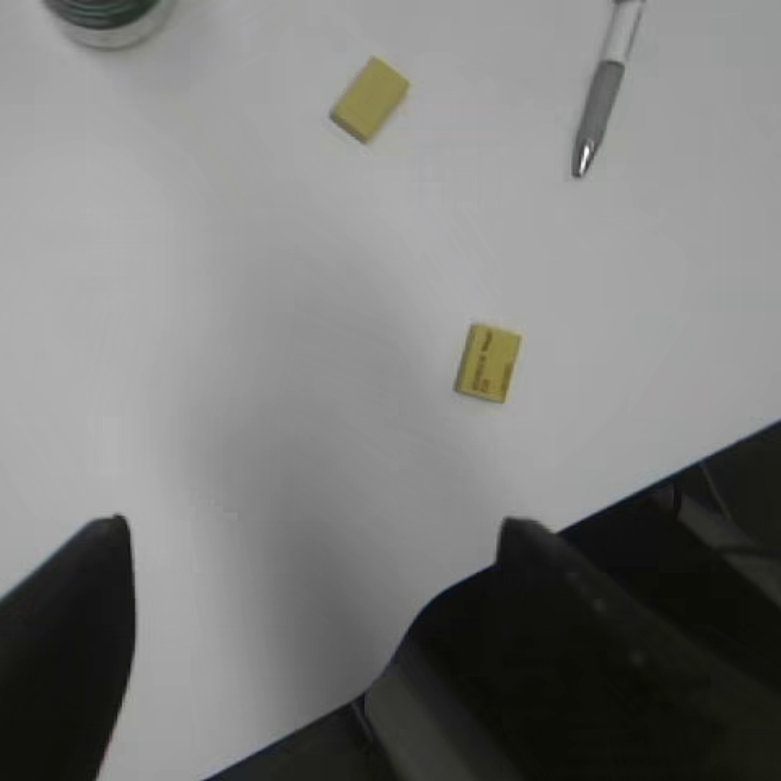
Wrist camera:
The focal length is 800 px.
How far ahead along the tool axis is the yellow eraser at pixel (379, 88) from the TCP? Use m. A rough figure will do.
about 0.26 meters

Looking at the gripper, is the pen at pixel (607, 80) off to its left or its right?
right

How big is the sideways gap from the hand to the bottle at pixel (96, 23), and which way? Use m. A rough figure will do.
left: 0.08 meters

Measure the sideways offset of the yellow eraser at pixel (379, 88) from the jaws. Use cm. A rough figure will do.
right: 3 centimeters

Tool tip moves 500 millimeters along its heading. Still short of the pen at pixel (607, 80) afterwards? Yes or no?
no

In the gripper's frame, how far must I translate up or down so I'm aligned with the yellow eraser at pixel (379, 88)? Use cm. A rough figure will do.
up: 6 centimeters

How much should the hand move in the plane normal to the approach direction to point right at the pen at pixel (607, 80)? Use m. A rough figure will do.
right: 0.13 meters; up: 0.06 meters

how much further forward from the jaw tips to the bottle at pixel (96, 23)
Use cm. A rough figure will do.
about 25 centimeters

